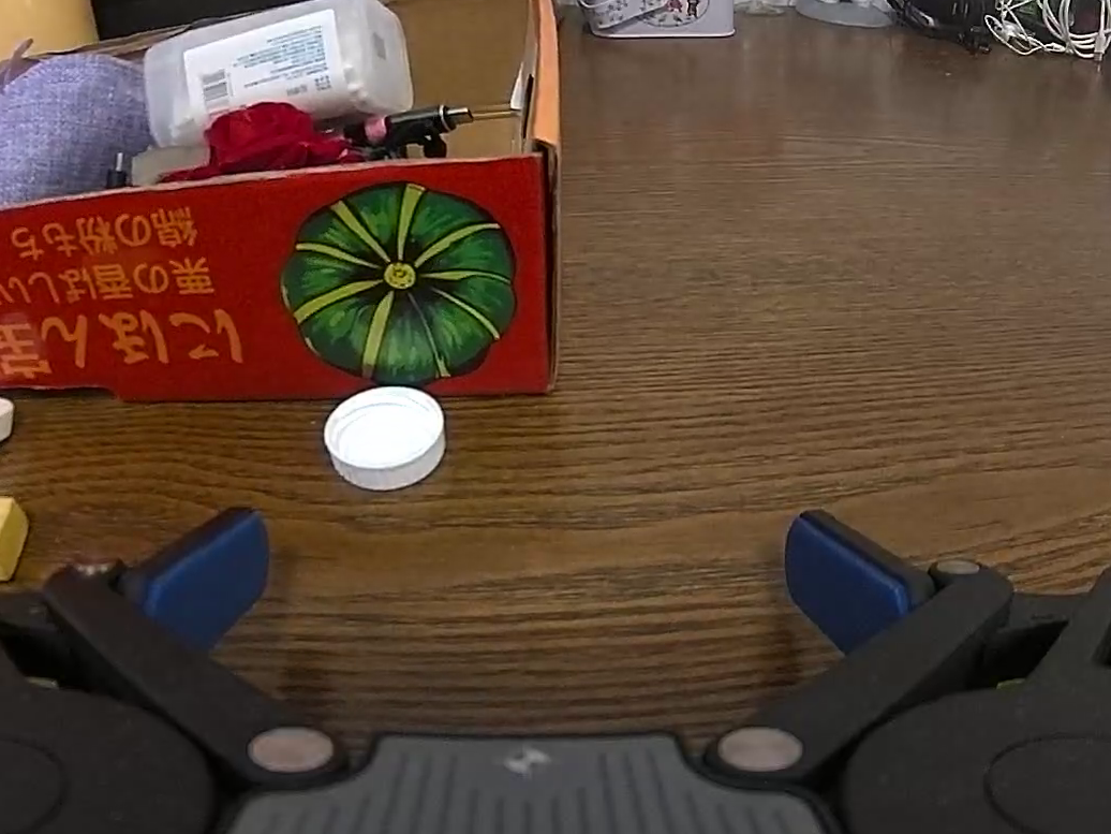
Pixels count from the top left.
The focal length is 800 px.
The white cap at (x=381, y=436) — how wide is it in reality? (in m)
0.029 m

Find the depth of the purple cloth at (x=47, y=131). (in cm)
22.9 cm from the camera.

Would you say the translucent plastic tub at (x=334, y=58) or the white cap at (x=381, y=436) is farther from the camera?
the translucent plastic tub

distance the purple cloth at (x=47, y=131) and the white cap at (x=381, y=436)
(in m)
Best guess: 0.162 m.

